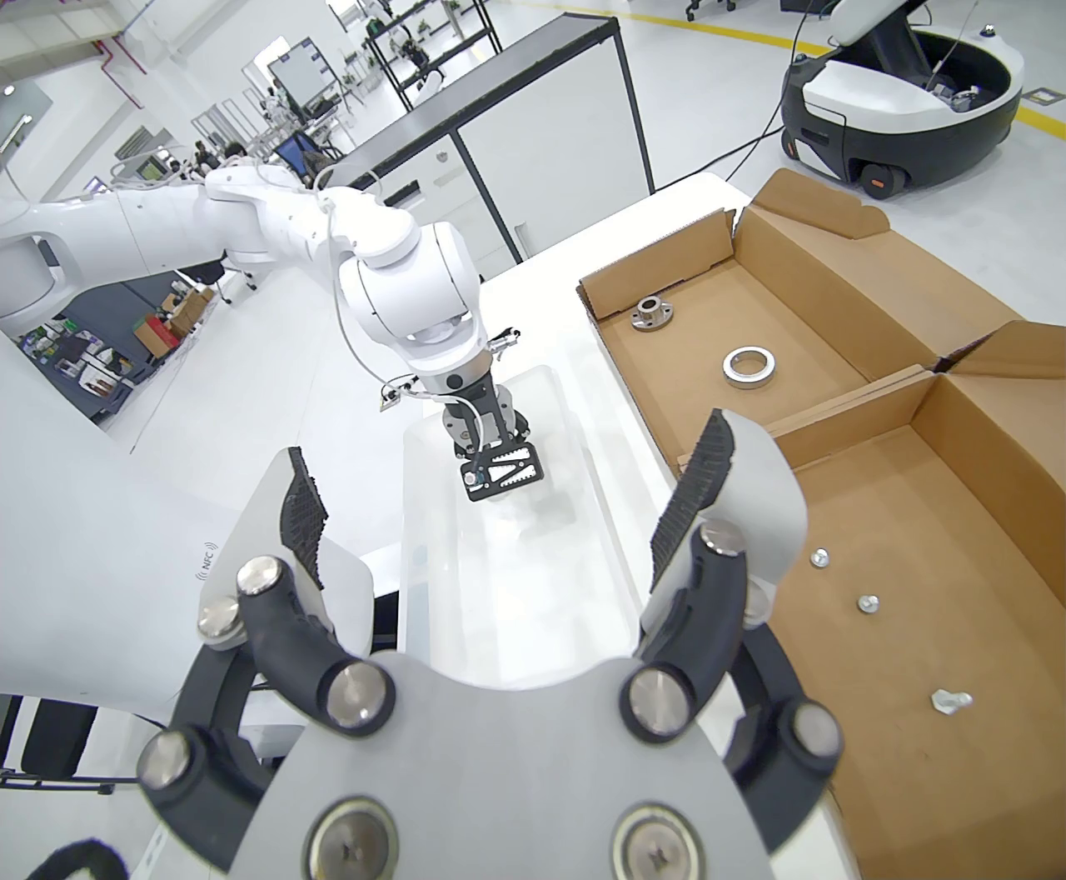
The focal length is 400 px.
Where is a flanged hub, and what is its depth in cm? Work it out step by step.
Position in the image: (650, 314)
Edges: (631, 314), (673, 314)
Size in the image = 673 - 631 = 42 px
True size: about 5.5 cm
Depth = focal length * true size / size in the image = 400 * 5.5 / 42 = 52.4 cm
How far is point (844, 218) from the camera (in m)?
0.524
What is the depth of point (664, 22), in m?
3.365
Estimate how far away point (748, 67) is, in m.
2.254
